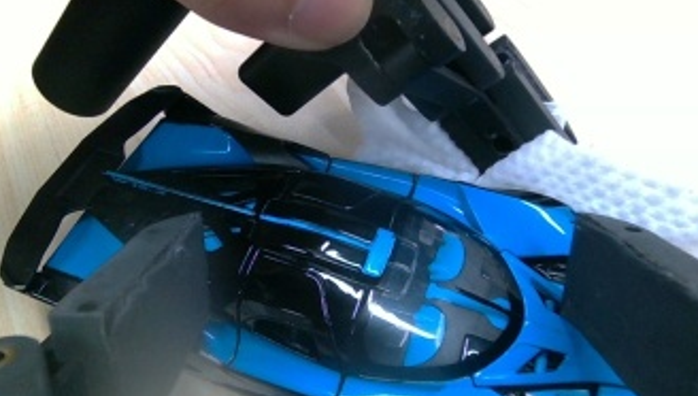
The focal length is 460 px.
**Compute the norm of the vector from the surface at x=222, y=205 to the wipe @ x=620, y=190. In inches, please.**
Close to 3.7 inches.

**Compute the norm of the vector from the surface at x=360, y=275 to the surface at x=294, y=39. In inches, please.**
Close to 1.9 inches.

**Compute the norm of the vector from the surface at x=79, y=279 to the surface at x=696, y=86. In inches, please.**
Close to 8.1 inches.

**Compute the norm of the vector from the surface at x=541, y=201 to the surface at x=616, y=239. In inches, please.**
Close to 1.5 inches.

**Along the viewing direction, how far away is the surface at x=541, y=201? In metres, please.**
About 0.112 metres from the camera.

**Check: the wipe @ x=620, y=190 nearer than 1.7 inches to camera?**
No.

